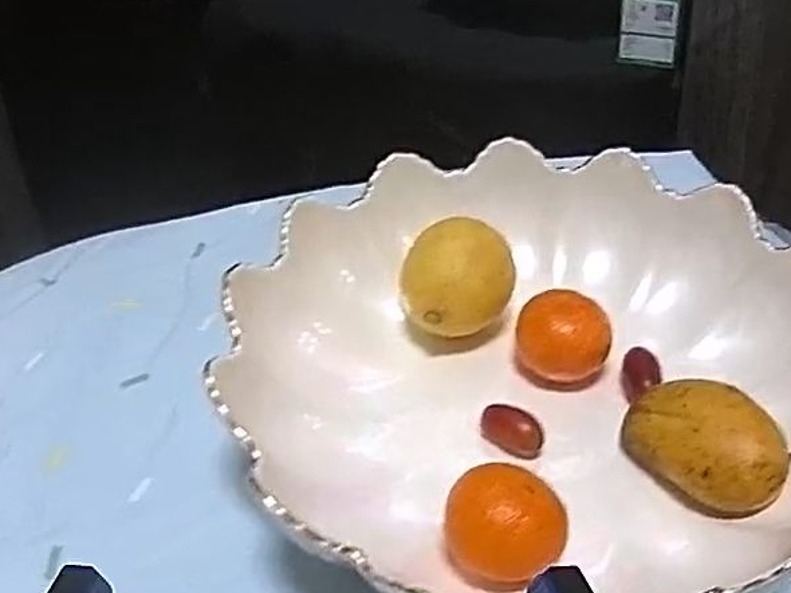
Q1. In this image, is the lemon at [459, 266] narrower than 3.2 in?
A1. Yes.

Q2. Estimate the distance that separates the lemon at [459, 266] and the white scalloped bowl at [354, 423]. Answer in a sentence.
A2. The distance from the lemon at [459, 266] to the white scalloped bowl at [354, 423] is 8.6 cm.

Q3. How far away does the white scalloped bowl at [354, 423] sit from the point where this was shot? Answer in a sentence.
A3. The distance from the camera to the white scalloped bowl at [354, 423] is 36.2 cm.

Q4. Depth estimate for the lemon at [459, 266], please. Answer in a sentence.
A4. Looking through the camera, the lemon at [459, 266] is about 36.9 cm away.

